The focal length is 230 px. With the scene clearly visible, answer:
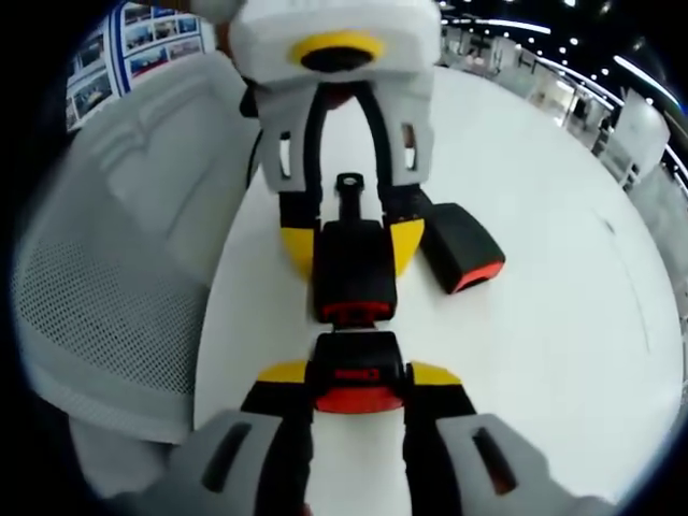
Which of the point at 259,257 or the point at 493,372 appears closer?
the point at 493,372

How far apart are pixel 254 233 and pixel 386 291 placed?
0.444ft

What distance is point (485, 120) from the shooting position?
0.383 m

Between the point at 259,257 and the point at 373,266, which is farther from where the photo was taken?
the point at 259,257

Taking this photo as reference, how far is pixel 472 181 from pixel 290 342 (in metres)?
0.263

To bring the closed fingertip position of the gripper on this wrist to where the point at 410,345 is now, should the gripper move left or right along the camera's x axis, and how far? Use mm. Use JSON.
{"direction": "right", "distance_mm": 35}

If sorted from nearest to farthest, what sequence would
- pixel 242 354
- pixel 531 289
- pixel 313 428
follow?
pixel 313 428, pixel 242 354, pixel 531 289

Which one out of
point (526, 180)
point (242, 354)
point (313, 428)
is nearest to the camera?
point (313, 428)

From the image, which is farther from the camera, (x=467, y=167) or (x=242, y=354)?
(x=467, y=167)

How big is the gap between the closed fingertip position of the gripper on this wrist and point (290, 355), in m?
0.046

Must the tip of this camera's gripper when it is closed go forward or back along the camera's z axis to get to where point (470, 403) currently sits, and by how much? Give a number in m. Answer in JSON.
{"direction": "back", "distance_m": 0.062}

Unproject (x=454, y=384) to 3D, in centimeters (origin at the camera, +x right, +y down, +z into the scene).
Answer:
(4.2, 5.0, 7.8)

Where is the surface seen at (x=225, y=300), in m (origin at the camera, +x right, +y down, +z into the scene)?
(-0.101, 0.030, 0.159)

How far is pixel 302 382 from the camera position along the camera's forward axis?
8.3 centimetres

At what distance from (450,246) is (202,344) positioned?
0.198 metres

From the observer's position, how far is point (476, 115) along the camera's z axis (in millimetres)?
398

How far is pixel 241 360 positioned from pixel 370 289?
102 mm

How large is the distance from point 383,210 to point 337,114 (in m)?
0.330

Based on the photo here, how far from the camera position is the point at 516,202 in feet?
0.724

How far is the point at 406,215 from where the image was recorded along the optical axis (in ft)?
0.421

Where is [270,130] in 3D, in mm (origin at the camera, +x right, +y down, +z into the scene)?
(-44, -71, 101)

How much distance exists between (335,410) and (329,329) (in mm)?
57

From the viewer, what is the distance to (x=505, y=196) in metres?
0.227

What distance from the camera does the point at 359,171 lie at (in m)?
0.243

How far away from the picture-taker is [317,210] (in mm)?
131

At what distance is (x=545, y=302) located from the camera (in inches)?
5.90

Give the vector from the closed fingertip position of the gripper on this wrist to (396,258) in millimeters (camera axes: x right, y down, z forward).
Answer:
(24, -65, 19)
